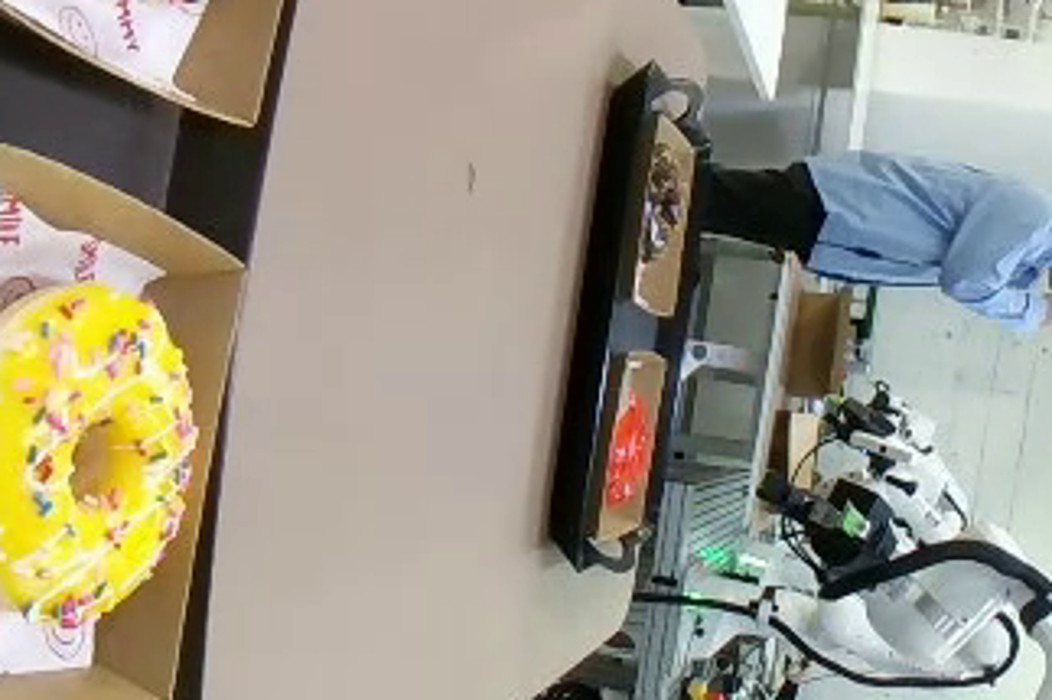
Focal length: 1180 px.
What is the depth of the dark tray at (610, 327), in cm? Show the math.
Real span ~ 39.4 cm
Opposite edges: (596, 564), (670, 78)
Apparent span = sqrt((670 - 596)**2 + (564 - 78)**2) = 492 px
Depth = focal length * real span / apparent span = 1180 * 39.4 / 492 = 94.5 cm
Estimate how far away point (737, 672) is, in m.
2.923
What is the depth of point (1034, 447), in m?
4.870
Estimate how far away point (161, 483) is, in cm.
33.0
